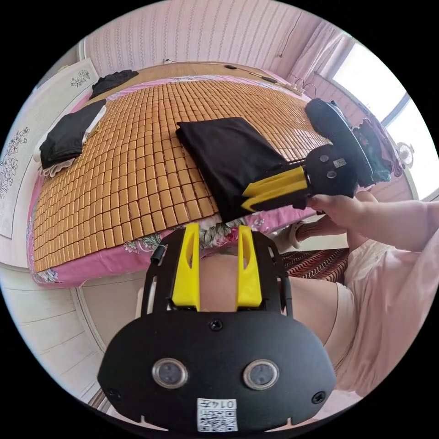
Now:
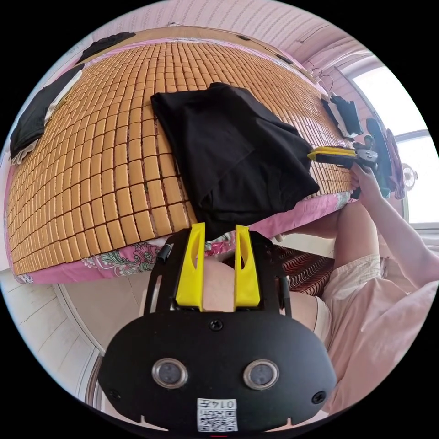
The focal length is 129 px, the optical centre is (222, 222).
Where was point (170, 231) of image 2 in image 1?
[199, 216]
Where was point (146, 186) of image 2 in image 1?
[181, 188]
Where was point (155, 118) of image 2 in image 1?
[181, 145]
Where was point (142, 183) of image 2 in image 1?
[178, 186]
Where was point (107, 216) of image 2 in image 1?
[153, 208]
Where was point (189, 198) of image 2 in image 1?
[212, 194]
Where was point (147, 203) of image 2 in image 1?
[183, 198]
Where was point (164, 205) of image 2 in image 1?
[195, 199]
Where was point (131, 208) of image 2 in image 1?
[171, 202]
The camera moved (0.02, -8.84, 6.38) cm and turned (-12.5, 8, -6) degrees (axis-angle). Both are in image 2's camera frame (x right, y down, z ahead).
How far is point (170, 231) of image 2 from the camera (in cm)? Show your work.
Same point in image 1: (199, 216)
Lens distortion: small
Corrected for the turn = (199, 216) rotated by (12.5, -8, 6) degrees = (181, 183)
Shift in y = 183 - 231 = -48 px
Pixels from centre = 183 - 222 = -39 px
Depth = (focal length × move down - pixels from centre × move ahead) / shift = (129 × (-8.84) - (-39) × 6.38) / (-48) = (-1140.36 - (-248.82)) / (-48) = -891.54 / (-48) = 18.6 cm
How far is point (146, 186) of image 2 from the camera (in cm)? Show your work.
Same point in image 1: (181, 188)
Lens distortion: too large to triangulate
Depth ≈ 17.4 cm
